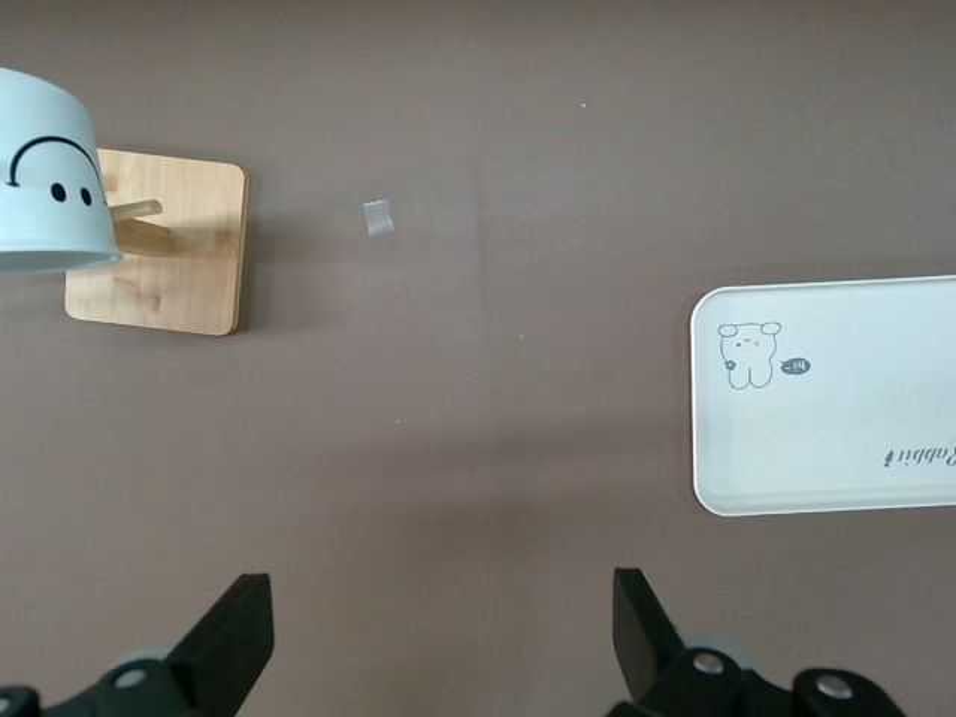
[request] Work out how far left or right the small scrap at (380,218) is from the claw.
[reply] Left by 87mm
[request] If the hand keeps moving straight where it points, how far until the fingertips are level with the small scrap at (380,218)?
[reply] 392mm
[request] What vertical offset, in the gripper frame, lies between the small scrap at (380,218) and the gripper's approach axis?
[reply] Up by 165mm
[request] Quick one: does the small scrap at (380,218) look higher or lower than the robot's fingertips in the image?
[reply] Higher
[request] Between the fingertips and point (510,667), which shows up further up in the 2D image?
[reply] The fingertips
